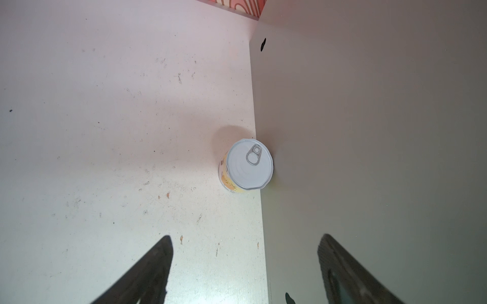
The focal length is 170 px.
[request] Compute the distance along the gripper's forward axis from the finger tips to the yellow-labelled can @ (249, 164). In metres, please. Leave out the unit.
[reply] 0.155
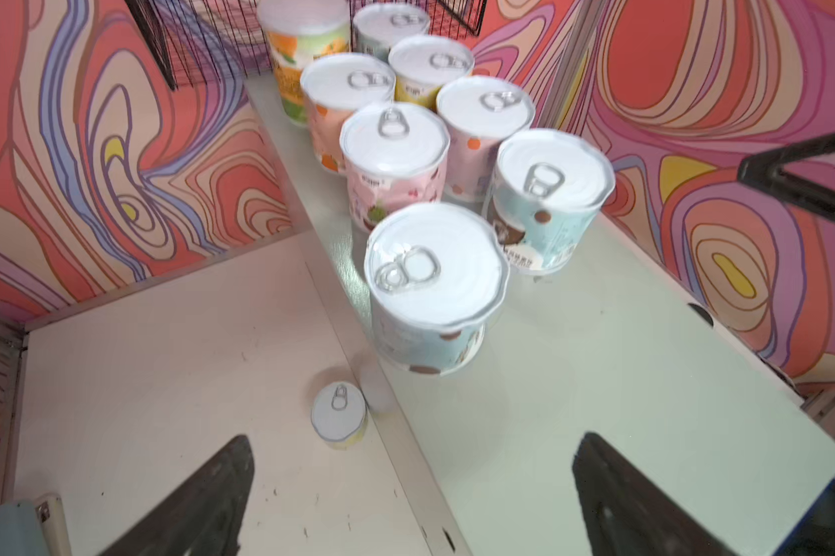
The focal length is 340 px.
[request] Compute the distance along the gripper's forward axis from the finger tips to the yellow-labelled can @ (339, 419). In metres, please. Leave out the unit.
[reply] 0.260
